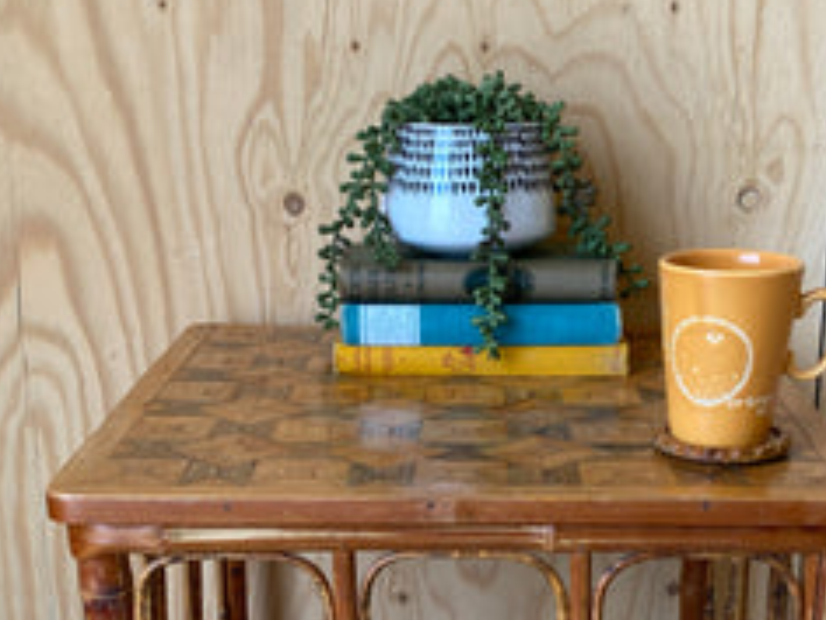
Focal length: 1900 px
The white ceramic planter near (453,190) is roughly 0.11 m across.
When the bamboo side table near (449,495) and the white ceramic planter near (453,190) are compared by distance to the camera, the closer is the bamboo side table.
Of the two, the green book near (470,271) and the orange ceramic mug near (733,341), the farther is the green book.
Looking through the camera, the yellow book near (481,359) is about 1.28 m away.
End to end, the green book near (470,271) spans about 0.19 m.
